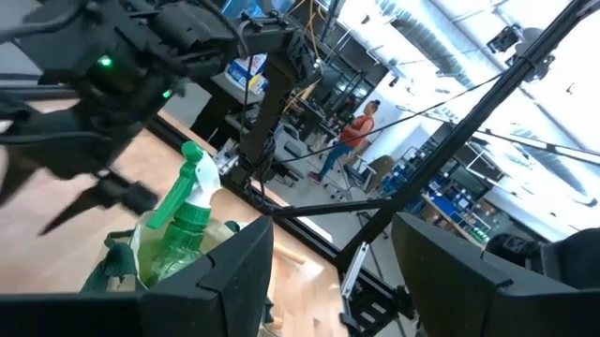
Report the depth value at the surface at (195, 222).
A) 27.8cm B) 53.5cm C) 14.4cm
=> A
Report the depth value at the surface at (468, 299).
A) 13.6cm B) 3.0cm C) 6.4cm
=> C
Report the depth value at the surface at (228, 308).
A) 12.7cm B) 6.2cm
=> B
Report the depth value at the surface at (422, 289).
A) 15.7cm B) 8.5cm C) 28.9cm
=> B
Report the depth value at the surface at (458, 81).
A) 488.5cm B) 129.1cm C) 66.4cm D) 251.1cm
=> A
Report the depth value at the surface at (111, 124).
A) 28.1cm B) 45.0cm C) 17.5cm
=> A
